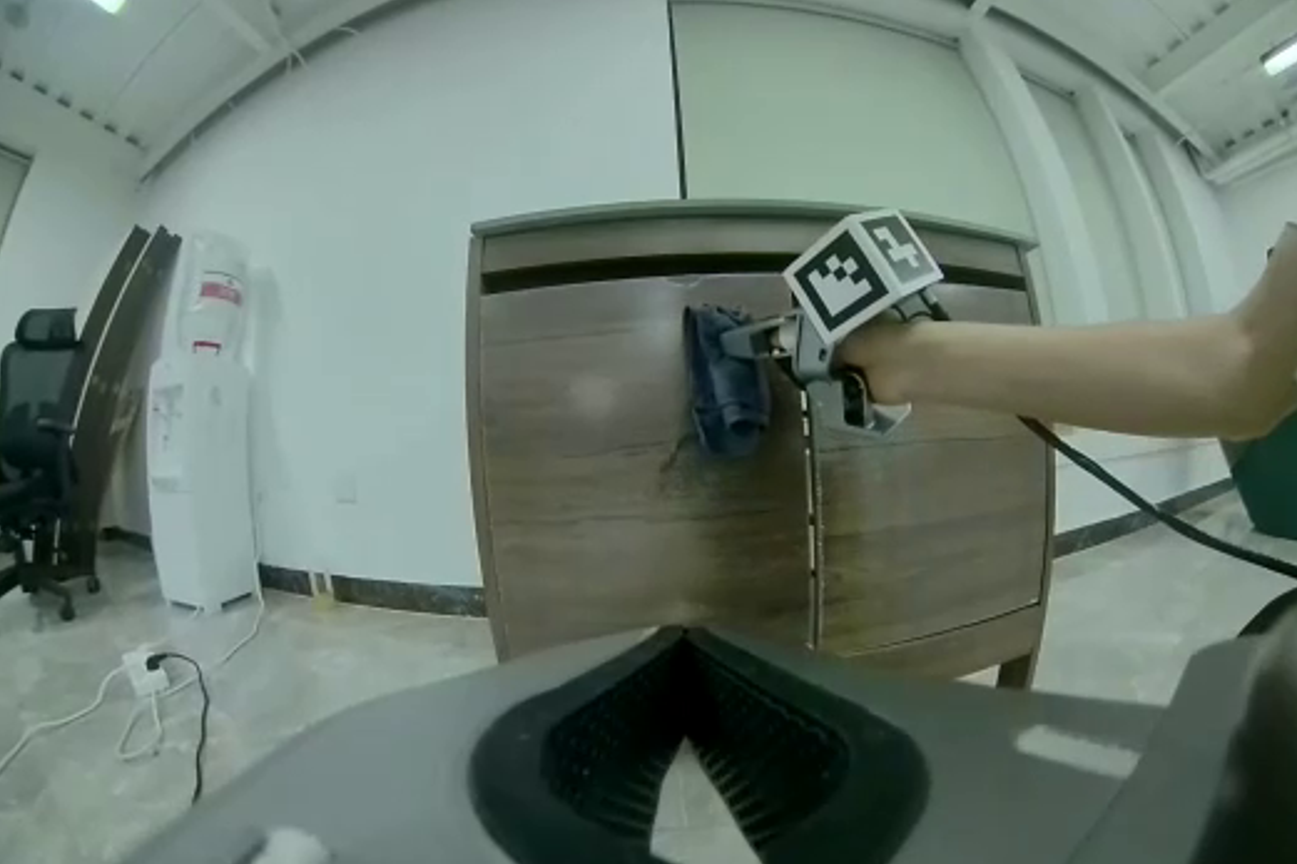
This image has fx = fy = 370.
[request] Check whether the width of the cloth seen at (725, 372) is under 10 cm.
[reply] Yes.
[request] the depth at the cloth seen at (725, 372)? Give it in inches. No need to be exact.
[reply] 15 in.
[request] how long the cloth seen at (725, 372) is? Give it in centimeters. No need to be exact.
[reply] 15 cm.
